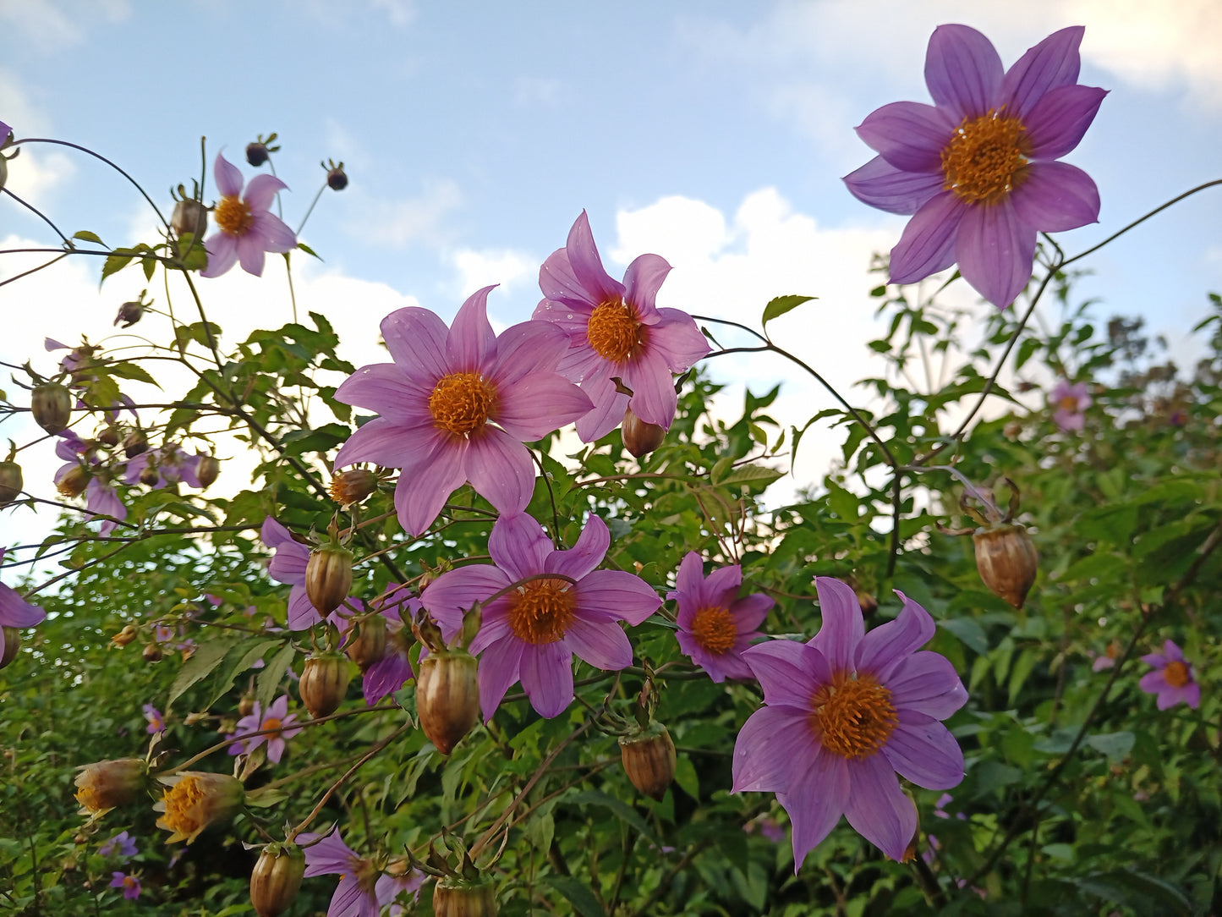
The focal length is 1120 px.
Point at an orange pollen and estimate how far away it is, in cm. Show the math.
Pixel: (985, 158)
Edge pixels: (957, 194), (1016, 118)
Span in the image = sqrt((1016 - 957)^2 + (194 - 118)^2) = 96 px
True span: about 4.0 cm
Depth = focal length * true span / span in the image = 1120 * 4.0 / 96 = 46.7 cm
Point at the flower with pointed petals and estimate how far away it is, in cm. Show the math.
Pixel: (851, 722)
Edge pixels: (794, 870), (897, 593)
Span in the image = sqrt((897 - 794)^2 + (870 - 593)^2) = 296 px
True span: about 12.2 cm
Depth = focal length * true span / span in the image = 1120 * 12.2 / 296 = 46.2 cm
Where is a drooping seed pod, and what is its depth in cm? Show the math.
Pixel: (447, 697)
Edge pixels: (444, 754), (450, 650)
Span in the image = sqrt((450 - 444)^2 + (754 - 650)^2) = 104 px
True span: about 3.6 cm
Depth = focal length * true span / span in the image = 1120 * 3.6 / 104 = 38.8 cm
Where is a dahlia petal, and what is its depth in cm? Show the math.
Pixel: (994, 252)
Edge pixels: (986, 206), (1005, 306)
Span in the image = sqrt((1005 - 986)^2 + (306 - 206)^2) = 102 px
True span: about 4.2 cm
Depth = focal length * true span / span in the image = 1120 * 4.2 / 102 = 46.1 cm
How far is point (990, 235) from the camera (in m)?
0.47
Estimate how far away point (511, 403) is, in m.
0.46
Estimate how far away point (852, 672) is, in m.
0.47
